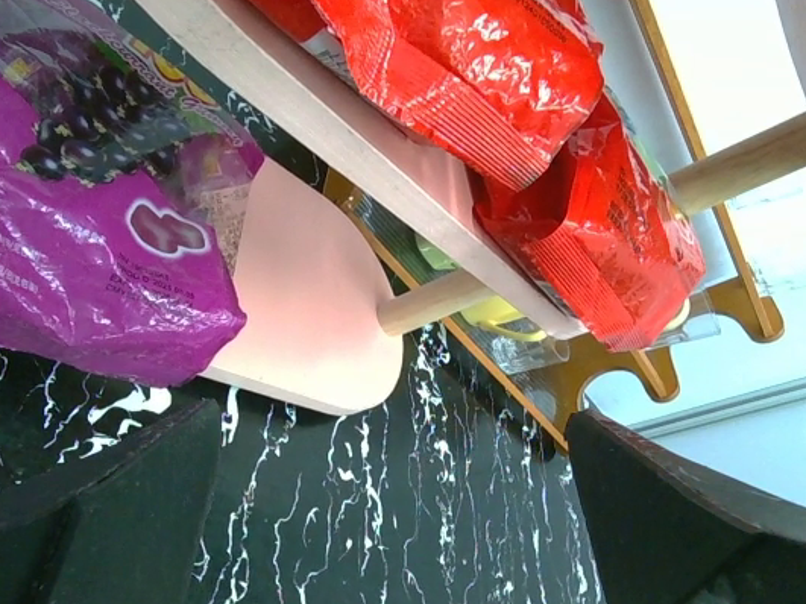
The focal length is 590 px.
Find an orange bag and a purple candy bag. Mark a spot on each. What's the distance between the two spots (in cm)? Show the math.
Orange bag: pixel (595, 229), depth ≈ 21.8 cm
Purple candy bag: pixel (70, 245), depth ≈ 20.1 cm
Gap in the image plane ≈ 18.5 cm
Depth gap = 21.8 - 20.1 = 1.7 cm
Total distance = sqrt(gap in the image plane^2 + depth gap^2) = sqrt(18.5^2 + 1.7^2) = 18.6 cm
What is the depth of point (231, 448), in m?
0.347
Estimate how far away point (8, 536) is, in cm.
6.5
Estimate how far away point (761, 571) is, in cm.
7.3
